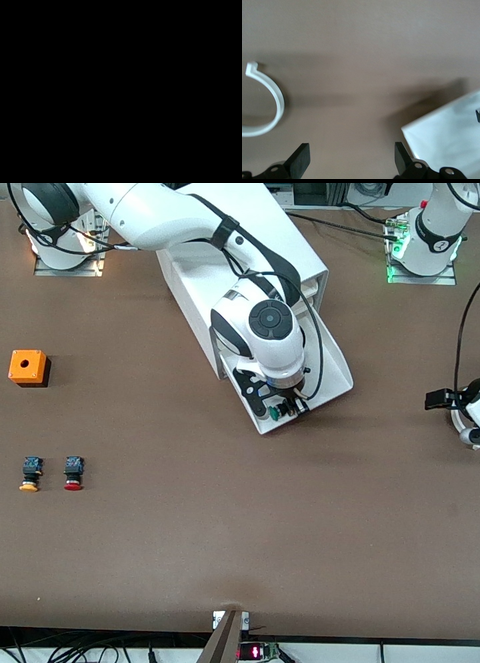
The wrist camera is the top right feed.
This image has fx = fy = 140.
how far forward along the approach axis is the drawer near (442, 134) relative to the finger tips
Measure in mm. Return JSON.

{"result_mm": 210}

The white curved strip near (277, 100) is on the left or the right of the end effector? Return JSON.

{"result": "left"}

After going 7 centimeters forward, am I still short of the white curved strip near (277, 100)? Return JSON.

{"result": true}

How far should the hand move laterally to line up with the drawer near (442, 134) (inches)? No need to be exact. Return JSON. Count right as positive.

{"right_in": 9}

